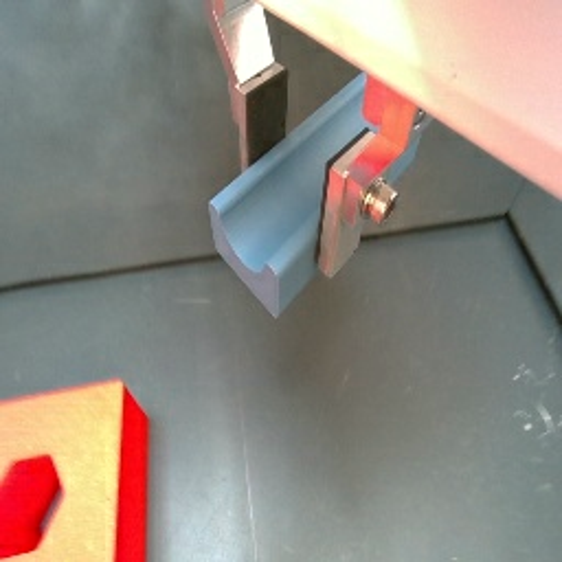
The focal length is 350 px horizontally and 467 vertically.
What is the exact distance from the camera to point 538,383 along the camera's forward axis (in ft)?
0.804

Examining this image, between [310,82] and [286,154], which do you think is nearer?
[286,154]

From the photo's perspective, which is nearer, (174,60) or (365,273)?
(174,60)

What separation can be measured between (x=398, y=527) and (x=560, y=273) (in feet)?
0.654

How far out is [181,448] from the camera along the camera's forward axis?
223mm

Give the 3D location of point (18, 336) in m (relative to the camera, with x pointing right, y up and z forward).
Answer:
(-0.191, -0.030, 0.254)

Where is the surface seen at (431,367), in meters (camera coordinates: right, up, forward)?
(0.114, -0.046, 0.249)

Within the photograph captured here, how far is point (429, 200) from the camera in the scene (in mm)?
290

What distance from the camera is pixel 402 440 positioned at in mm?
227

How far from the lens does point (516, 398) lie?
240 millimetres

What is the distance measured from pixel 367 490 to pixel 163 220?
0.205 m

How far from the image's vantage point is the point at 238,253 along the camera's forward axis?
140 mm

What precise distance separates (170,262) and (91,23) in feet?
0.449

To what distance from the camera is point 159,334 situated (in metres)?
0.257

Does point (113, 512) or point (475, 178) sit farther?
point (475, 178)

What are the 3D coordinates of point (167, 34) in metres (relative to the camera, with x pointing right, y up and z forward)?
(-0.076, 0.134, 0.243)

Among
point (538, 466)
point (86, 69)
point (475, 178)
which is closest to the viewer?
point (538, 466)

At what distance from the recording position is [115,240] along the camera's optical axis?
0.880 feet

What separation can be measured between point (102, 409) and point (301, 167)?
0.462 feet

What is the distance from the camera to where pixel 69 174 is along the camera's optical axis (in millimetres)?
255

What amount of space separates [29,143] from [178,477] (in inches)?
8.17

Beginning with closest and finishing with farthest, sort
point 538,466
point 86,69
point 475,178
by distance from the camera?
point 538,466 → point 86,69 → point 475,178

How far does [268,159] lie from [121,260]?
0.172 meters
